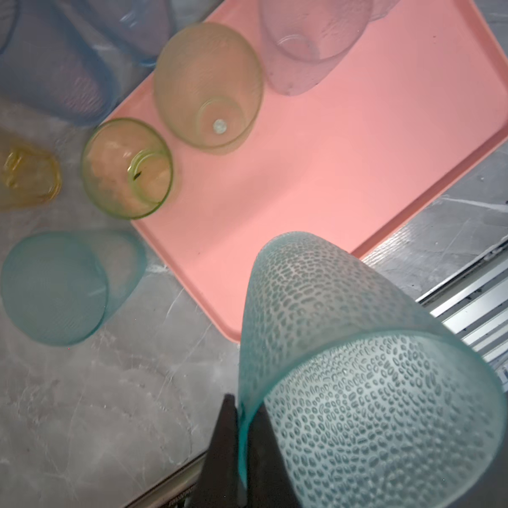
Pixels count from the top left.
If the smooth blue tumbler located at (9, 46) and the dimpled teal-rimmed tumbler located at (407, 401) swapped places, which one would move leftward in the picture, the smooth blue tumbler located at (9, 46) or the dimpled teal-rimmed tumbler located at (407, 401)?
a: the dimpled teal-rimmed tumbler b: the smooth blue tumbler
a

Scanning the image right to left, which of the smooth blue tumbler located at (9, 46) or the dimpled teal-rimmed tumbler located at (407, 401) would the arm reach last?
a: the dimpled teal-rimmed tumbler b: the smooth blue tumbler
b

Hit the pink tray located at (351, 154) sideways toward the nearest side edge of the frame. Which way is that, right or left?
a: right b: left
a

